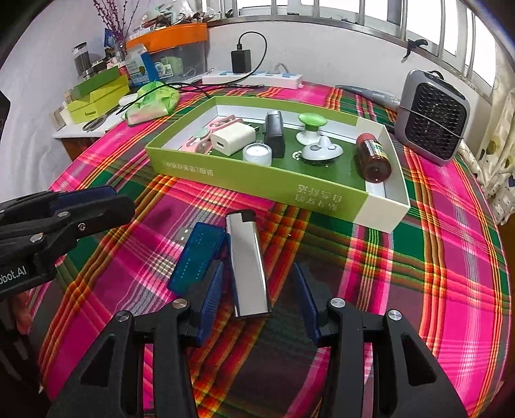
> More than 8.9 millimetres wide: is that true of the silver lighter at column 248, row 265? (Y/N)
Y
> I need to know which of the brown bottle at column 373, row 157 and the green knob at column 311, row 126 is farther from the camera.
The green knob.
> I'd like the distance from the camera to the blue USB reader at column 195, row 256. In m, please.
It's roughly 0.120 metres from the lens.
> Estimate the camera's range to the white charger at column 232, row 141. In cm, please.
18.9 centimetres from the camera.
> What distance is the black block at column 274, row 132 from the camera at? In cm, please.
About 18.2 centimetres.
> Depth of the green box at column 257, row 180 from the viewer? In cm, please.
I'd say 14.9 centimetres.
